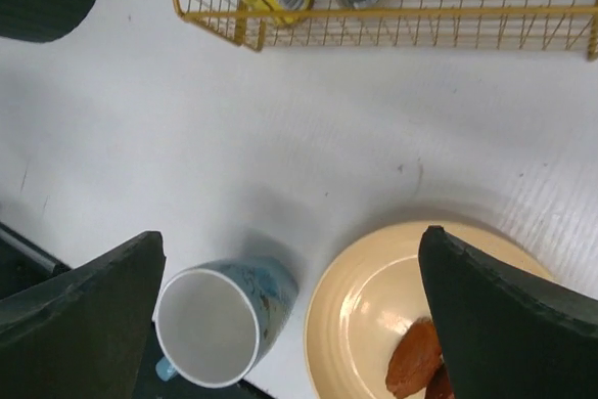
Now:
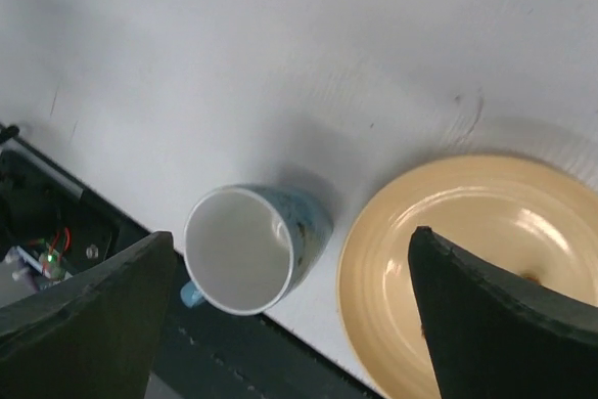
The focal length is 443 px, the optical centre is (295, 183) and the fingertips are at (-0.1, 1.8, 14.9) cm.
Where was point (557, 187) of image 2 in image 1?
[493, 245]
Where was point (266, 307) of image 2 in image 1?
[236, 379]
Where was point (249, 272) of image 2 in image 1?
[219, 349]
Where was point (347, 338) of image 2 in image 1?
[313, 389]
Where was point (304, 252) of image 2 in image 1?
[269, 324]
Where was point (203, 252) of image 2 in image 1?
[175, 332]
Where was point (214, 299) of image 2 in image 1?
[187, 374]
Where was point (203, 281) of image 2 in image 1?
[177, 358]
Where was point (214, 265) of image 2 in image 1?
[186, 345]
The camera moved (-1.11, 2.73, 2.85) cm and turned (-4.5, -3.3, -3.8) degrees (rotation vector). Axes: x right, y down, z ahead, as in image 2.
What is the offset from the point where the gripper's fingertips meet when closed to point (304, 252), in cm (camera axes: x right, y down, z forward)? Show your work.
In image 1: (269, 324)
Lens distortion: small
With the camera's turn undone = (269, 324) rotated by (4.5, 3.3, 3.8) degrees = (287, 285)
Disparity in y = 285 - 252 = 33 px
Pixels from centre = 285 - 183 = 102 px
Depth = (focal length · move down - pixels from centre · move ahead) / disparity = (443 · 2.73 - 102 · 2.85) / 33 = (1209.39 - 290.7) / 33 = 918.69 / 33 = 27.8 cm
Right of the camera = (x - centre x) · depth / focal length = (304 - 295) · 27.8 / 443 = 0.6 cm
Down from the camera = (y - centre y) · depth / focal length = (252 - 183) · 27.8 / 443 = 4.3 cm
Offset = (right, down, depth) - fingertips = (0.6, 4.3, 27.8) - (-0.1, 1.8, 14.9) = (0.7, 2.5, 12.9) cm
Would the fingertips close on that exact spot? no
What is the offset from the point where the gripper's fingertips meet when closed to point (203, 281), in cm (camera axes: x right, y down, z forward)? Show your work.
In image 1: (177, 358)
Lens distortion: small
With the camera's turn undone = (177, 358) rotated by (4.5, 3.3, 3.8) degrees = (197, 310)
Disparity in y = 310 - 281 = 29 px
Pixels from centre = 310 - 183 = 127 px
Depth = (focal length · move down - pixels from centre · move ahead) / disparity = (443 · 2.73 - 127 · 2.85) / 29 = (1209.39 - 361.95) / 29 = 847.44 / 29 = 29.2 cm
Right of the camera = (x - centre x) · depth / focal length = (203 - 295) · 29.2 / 443 = -6.1 cm
Down from the camera = (y - centre y) · depth / focal length = (281 - 183) · 29.2 / 443 = 6.5 cm
Offset = (right, down, depth) - fingertips = (-6.1, 6.5, 29.2) - (-0.1, 1.8, 14.9) = (-6.0, 4.7, 14.3) cm
Would the fingertips close on that exact spot? no
